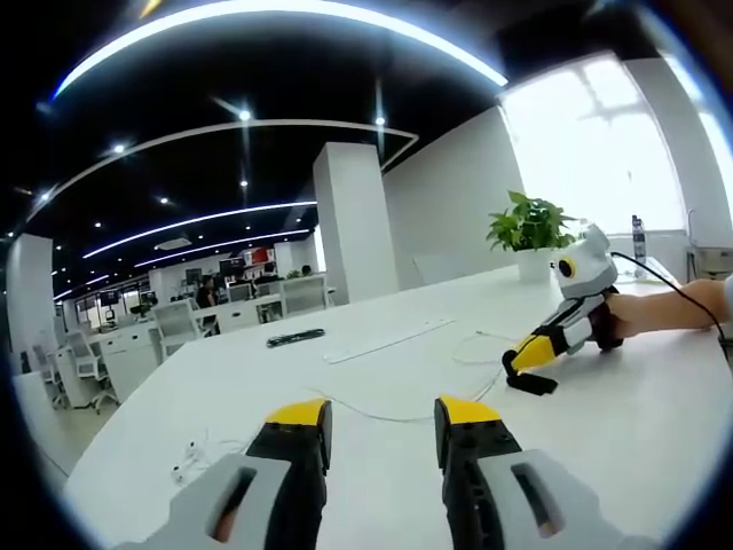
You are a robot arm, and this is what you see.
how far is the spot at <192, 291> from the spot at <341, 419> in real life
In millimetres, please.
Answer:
5354 mm
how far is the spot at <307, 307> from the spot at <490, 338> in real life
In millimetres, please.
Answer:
1918 mm
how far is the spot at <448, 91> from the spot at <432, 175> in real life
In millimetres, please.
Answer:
1224 mm
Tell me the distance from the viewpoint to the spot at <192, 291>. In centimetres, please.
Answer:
397.1 cm
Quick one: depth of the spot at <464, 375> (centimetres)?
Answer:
28.6 cm
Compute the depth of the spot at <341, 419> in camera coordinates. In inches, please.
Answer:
9.3 in
